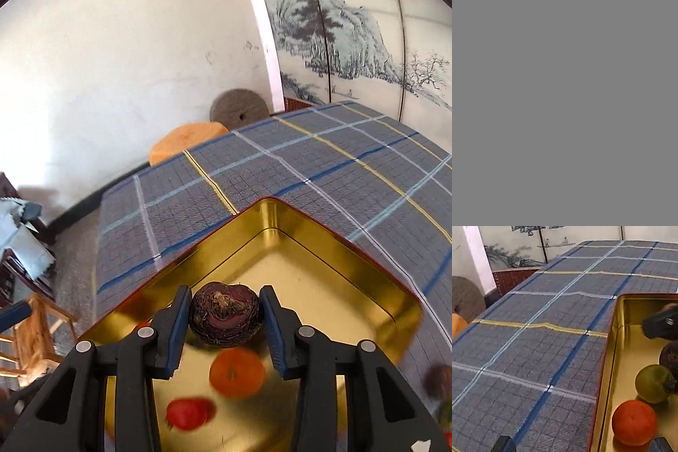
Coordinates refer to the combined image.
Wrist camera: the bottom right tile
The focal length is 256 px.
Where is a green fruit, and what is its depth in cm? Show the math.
Pixel: (652, 383)
Edge pixels: (638, 372), (669, 395)
Size in the image = √((669 − 638)² + (395 − 372)²) = 39 px
Actual size ≈ 3.5 cm
Depth = focal length × actual size / size in the image = 256 × 3.5 / 39 = 23.0 cm
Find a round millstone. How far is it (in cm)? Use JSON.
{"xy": [453, 298], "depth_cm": 144.2}
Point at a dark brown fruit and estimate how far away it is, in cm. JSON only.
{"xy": [677, 358], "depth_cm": 24.3}
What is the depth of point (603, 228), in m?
1.165
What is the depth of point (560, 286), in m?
0.477
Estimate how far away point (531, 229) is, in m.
1.323
